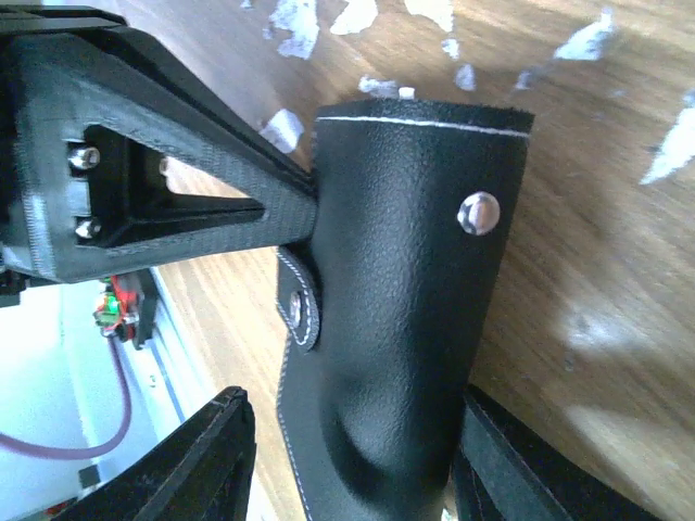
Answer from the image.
Of the spot at [220, 232] and the round metal stud at [480, 213], the camera is closer to the round metal stud at [480, 213].
The distance from the camera to the spot at [326, 386] exceeds that to the spot at [652, 47] by 0.033 m.
From the round metal stud at [480, 213] to the spot at [521, 480] it is 0.041 m.
Given the spot at [232, 326] and the spot at [521, 480], the farther one from the lens is the spot at [232, 326].
The depth of the spot at [488, 231] is 0.074 m.
The distance between the lens and the spot at [405, 281] is 0.078 m.
A string stretched from the spot at [652, 47] to the spot at [326, 386] would measure 0.091 m.
